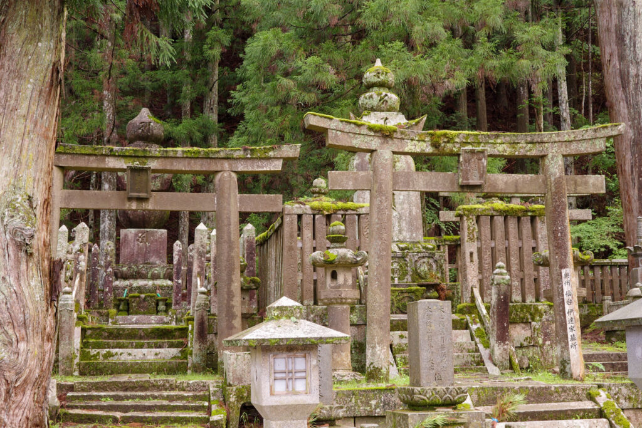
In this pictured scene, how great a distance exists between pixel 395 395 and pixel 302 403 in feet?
6.93

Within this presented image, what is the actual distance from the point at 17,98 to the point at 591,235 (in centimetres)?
1465

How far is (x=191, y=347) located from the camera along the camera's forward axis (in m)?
9.94

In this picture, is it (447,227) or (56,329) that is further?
(447,227)

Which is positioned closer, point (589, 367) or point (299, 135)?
point (589, 367)

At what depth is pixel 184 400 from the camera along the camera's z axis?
27.9ft

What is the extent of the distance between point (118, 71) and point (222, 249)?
36.7 feet

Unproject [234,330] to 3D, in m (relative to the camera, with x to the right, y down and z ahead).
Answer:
(-1.19, 1.60, 9.26)

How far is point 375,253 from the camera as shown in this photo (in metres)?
8.50

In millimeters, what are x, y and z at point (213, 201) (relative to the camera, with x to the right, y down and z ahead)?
(-1544, -180, 9664)

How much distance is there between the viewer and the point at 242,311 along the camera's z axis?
10.0m

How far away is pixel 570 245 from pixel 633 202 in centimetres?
469

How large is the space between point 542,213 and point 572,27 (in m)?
12.3

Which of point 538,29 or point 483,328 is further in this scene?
point 538,29

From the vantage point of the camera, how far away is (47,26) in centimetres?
642

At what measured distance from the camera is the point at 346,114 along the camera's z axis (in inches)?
604

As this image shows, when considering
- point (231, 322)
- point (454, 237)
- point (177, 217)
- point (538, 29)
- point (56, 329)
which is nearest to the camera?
point (56, 329)

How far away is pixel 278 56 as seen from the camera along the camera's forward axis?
17.2 meters

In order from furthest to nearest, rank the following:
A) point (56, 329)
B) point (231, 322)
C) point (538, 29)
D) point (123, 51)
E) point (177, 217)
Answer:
point (177, 217), point (123, 51), point (538, 29), point (231, 322), point (56, 329)

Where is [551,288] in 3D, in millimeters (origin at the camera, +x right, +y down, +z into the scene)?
(3434, 1112, 10031)

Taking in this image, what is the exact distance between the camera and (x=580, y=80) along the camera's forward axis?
22625 millimetres

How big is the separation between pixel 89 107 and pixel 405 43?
8941 mm

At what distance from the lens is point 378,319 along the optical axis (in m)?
8.38
